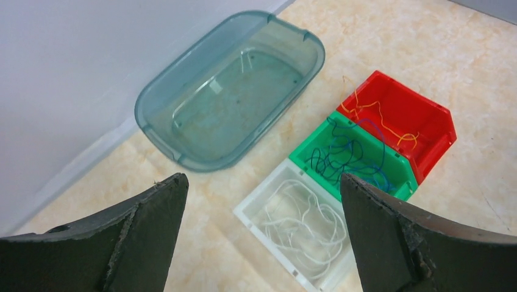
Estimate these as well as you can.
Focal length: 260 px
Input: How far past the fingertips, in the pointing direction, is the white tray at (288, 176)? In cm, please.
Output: 15.4 cm.
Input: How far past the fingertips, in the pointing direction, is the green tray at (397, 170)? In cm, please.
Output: 15.6 cm.
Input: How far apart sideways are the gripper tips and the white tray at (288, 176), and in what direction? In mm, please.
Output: 40 mm to the right.
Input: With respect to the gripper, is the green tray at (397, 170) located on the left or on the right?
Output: Right.
